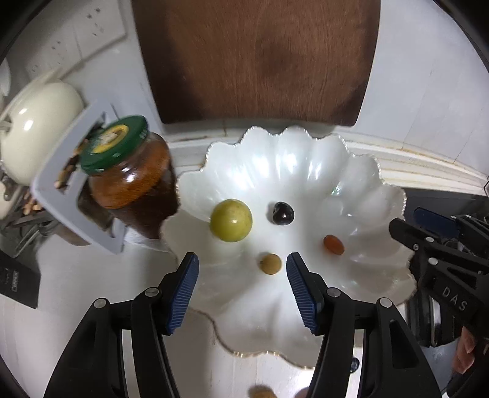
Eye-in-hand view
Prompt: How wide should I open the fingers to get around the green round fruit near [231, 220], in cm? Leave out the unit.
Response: 4.7

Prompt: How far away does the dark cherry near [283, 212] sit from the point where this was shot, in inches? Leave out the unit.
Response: 8.6

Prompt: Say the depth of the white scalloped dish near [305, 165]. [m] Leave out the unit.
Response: 0.266

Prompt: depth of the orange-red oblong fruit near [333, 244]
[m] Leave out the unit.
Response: 0.203

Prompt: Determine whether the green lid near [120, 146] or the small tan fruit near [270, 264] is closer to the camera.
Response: green lid

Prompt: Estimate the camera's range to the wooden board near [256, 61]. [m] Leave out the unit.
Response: 0.157

